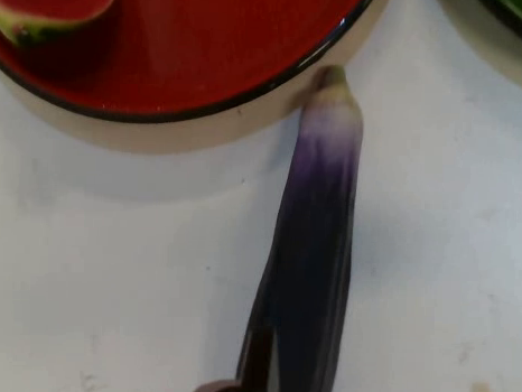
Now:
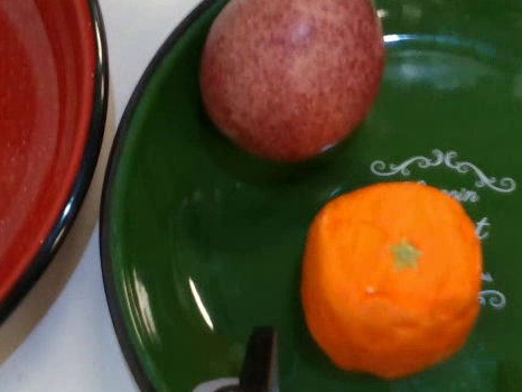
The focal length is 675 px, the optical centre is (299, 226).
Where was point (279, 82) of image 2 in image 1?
out of view
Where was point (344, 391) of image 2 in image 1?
out of view
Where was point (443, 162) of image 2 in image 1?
out of view
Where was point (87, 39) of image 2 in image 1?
out of view
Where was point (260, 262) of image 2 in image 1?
out of view
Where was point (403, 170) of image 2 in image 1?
out of view
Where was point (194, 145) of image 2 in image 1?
out of view
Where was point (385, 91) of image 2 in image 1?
out of view
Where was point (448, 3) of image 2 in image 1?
out of view
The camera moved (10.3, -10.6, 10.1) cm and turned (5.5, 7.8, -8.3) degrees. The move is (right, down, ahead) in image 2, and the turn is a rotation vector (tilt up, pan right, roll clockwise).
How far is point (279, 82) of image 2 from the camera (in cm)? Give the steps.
Match in image 1: out of view, so can't triangulate
Depth ≈ 21.4 cm
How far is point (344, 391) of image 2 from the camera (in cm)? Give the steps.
Match in image 1: out of view, so can't triangulate
Depth ≈ 23.9 cm
